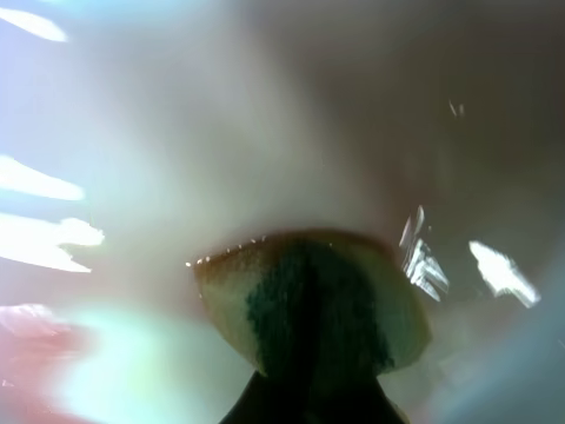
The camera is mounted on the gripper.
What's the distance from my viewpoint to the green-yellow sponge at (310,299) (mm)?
79mm
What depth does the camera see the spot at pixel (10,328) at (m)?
0.078m
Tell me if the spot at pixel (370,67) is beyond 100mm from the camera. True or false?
false
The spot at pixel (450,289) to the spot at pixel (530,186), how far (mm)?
31mm
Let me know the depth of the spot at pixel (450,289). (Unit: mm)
93mm
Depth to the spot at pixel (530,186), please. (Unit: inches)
3.2in
